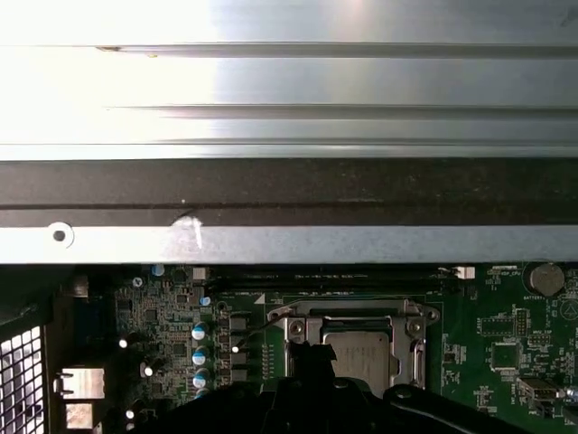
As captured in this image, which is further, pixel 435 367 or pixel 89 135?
pixel 89 135

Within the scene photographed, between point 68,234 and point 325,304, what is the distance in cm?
16.9

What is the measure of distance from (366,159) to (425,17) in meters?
0.221

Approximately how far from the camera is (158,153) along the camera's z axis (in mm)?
243

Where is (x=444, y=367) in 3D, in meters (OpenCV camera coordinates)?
(0.095, 0.089, 0.216)

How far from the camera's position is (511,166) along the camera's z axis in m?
0.061

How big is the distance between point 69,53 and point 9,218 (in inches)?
8.79

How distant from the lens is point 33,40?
0.231m

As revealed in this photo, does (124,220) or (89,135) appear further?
(89,135)

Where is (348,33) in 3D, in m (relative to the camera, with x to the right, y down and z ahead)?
(0.038, -0.123, 0.231)

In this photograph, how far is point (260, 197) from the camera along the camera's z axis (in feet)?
0.202

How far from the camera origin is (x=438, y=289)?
211 mm

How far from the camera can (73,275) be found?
188 millimetres

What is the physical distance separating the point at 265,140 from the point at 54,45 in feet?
0.495

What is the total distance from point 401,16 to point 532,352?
0.741 feet

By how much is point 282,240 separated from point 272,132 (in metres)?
0.187

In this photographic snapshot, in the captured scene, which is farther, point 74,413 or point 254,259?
point 74,413

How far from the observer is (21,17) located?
0.228m

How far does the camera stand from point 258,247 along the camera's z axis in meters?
0.063

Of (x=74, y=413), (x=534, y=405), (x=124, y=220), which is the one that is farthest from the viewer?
(x=534, y=405)

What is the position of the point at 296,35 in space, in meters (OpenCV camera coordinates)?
(0.005, -0.121, 0.231)

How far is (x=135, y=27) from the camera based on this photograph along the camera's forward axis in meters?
0.230

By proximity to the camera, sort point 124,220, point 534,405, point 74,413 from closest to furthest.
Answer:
1. point 124,220
2. point 74,413
3. point 534,405
